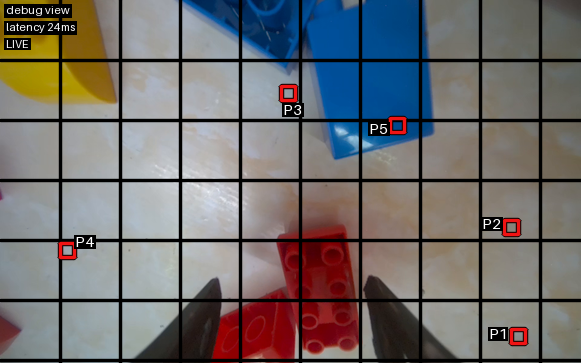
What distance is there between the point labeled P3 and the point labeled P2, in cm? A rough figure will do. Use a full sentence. distance from the point labeled P3 to the point labeled P2 is roughly 13 cm
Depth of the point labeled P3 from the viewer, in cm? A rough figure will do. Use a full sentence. The depth of the point labeled P3 is 9 cm.
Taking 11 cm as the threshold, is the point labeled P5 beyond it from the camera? No.
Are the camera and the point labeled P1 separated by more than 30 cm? No.
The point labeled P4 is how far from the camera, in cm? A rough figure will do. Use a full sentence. The distance between the lens and the point labeled P4 is 12 cm.
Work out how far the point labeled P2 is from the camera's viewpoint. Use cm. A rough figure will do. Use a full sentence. The picture puts the point labeled P2 at a depth of 10 cm.
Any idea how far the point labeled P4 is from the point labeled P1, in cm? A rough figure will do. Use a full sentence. Taking depth into account, the point labeled P4 and the point labeled P1 are 28 cm apart.
